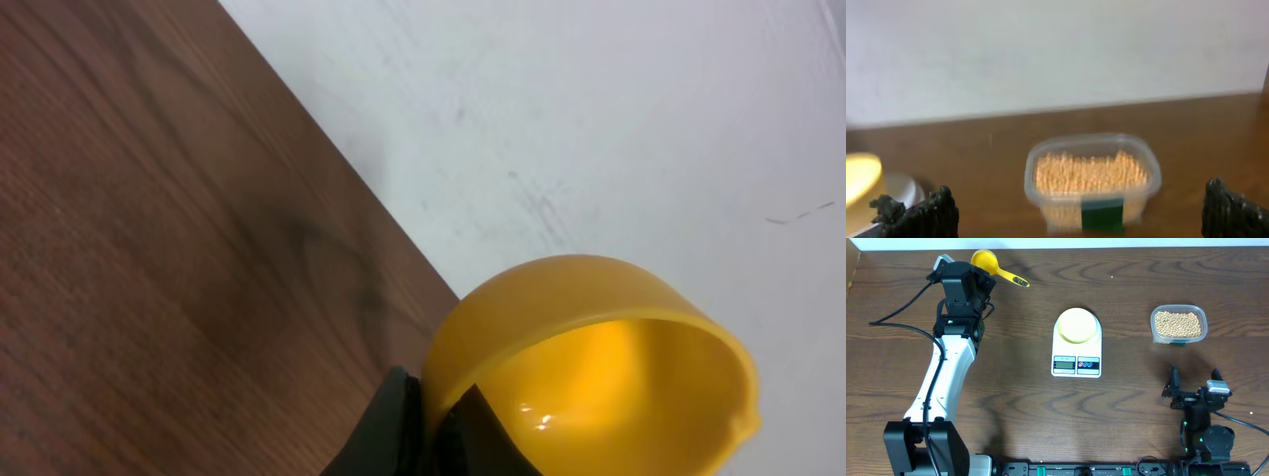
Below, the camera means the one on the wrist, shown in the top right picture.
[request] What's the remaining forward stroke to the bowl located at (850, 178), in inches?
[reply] 7.2
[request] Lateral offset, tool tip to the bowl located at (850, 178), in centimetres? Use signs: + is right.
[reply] -28.6
